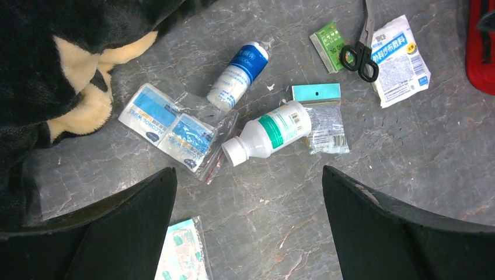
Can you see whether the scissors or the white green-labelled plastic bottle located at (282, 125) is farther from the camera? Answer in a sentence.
The scissors are further.
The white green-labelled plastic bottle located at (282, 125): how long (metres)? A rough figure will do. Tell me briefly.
close to 0.10 m
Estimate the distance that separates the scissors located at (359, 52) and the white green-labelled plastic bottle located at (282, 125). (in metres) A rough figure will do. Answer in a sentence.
I get 0.16 m.
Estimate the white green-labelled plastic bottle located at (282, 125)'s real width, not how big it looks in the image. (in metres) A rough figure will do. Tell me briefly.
Maybe 0.04 m.
